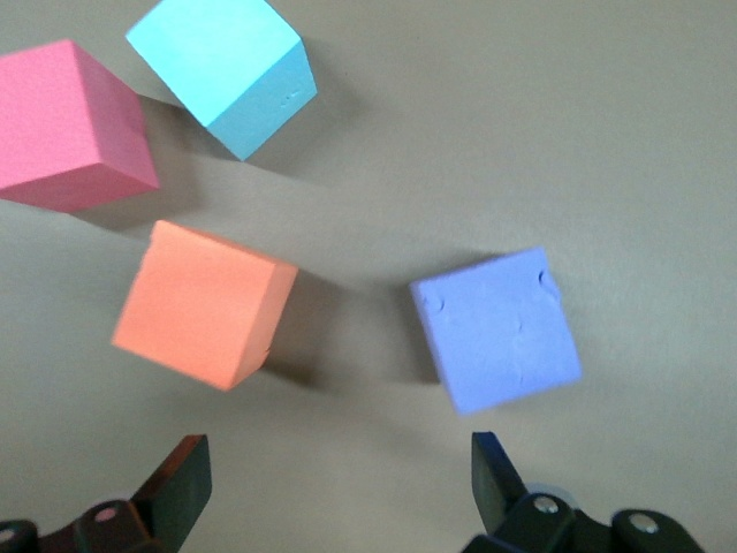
From the wrist camera's view, toward which side should the orange block at pixel (x=205, y=302) be moved to get in line with the gripper?
Answer:
right
So, are my fingers currently left of the purple block at pixel (x=498, y=327)? Yes or no?
Answer:
yes
As seen in this image, should the gripper go down or up to get clear of the orange block at pixel (x=205, y=302)?
Answer:
down
